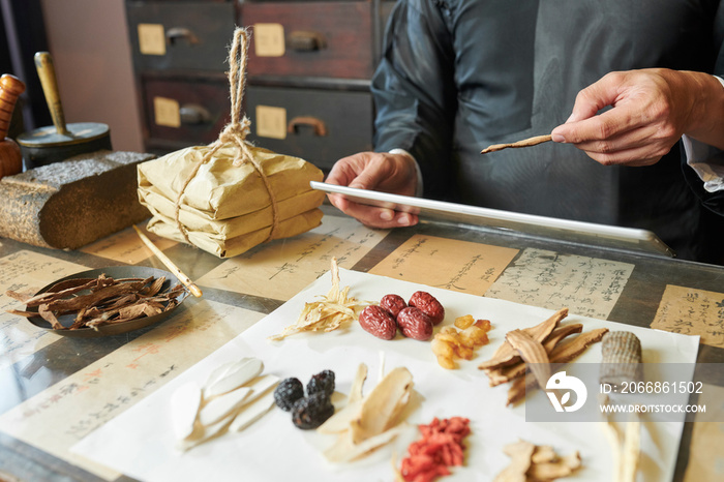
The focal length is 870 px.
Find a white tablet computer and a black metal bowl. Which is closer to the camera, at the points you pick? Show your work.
White tablet computer: at (511, 221), depth ≈ 58.3 cm
Black metal bowl: at (111, 326), depth ≈ 52.0 cm
Depths: 52.0 < 58.3
Closer to the camera: black metal bowl
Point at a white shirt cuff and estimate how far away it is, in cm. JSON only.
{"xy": [701, 159], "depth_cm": 67.4}
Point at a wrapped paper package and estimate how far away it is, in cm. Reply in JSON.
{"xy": [231, 186], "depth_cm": 61.1}
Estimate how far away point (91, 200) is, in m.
0.663
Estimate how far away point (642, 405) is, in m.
0.462
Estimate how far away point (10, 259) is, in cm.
64.0
